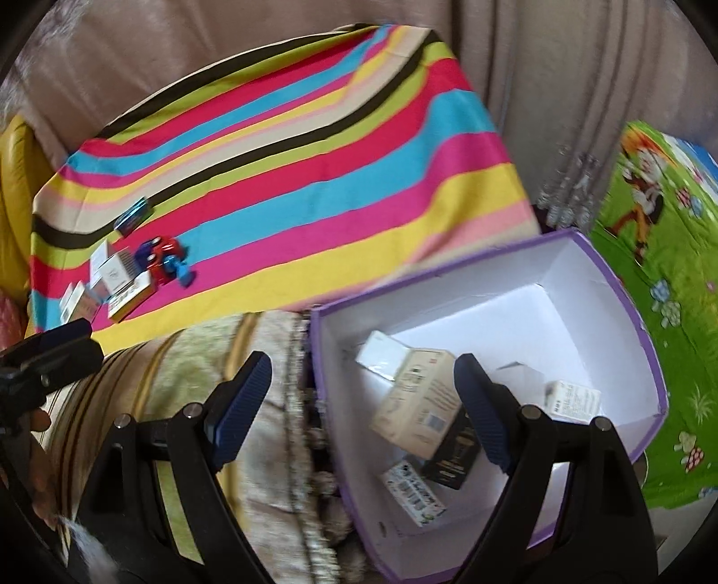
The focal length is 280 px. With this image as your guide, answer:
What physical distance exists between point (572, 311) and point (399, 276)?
0.807ft

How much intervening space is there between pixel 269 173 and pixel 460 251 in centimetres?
27.0

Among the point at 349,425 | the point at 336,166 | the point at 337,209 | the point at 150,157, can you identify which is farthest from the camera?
the point at 150,157

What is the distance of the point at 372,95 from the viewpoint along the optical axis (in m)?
0.37

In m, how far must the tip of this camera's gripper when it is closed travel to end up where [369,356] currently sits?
0.15

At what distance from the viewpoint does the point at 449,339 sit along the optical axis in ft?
1.02

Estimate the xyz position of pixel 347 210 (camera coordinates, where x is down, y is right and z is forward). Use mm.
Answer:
(-74, -17, 284)

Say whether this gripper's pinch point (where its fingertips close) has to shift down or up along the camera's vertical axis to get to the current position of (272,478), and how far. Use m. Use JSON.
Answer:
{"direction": "down", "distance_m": 0.068}

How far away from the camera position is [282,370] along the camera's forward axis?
0.18 m

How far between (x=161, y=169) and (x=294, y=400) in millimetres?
567

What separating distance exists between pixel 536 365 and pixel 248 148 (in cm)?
53.1

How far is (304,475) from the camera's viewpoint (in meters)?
0.13

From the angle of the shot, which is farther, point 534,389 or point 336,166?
point 336,166

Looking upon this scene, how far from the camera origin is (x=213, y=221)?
306mm

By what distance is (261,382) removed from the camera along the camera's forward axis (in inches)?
3.94

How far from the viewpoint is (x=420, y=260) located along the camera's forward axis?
0.23m

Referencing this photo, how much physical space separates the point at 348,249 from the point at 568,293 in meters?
0.28

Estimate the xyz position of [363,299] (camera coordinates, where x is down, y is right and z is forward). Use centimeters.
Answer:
(1.5, 0.1, 22.9)

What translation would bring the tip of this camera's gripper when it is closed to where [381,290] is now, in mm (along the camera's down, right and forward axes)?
(-28, 14, 100)

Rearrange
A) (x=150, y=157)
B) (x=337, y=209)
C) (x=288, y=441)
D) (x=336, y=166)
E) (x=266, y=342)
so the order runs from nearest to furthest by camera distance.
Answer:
(x=288, y=441) → (x=266, y=342) → (x=337, y=209) → (x=336, y=166) → (x=150, y=157)

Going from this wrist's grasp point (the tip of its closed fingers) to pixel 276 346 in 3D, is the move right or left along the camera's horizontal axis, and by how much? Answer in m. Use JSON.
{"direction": "left", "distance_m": 0.064}

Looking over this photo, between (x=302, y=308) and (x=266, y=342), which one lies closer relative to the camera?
(x=266, y=342)

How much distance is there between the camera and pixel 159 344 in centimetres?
17.2

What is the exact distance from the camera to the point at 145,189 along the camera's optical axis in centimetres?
40.4

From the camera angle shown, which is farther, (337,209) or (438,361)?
(337,209)

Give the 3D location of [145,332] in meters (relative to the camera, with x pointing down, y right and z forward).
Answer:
(0.057, -0.239, 0.231)

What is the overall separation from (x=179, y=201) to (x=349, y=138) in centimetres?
27.6
